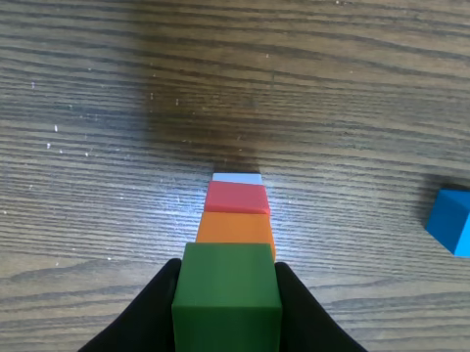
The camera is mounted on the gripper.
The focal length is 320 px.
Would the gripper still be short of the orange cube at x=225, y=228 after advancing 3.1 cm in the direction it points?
No
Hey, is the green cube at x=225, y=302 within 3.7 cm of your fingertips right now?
Yes
